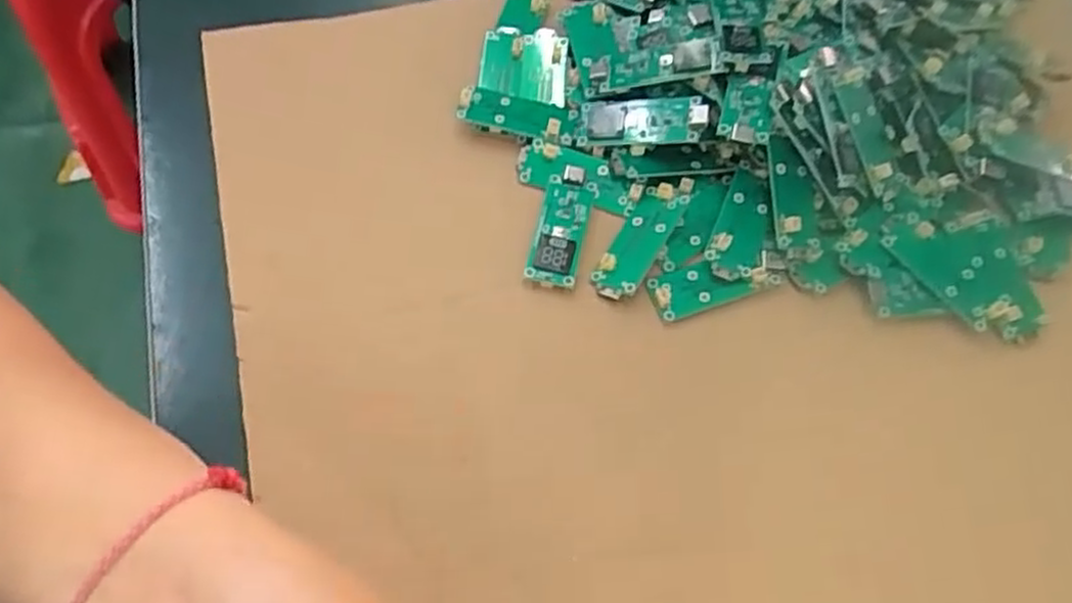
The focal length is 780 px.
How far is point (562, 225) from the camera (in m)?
0.29
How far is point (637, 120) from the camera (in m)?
0.30
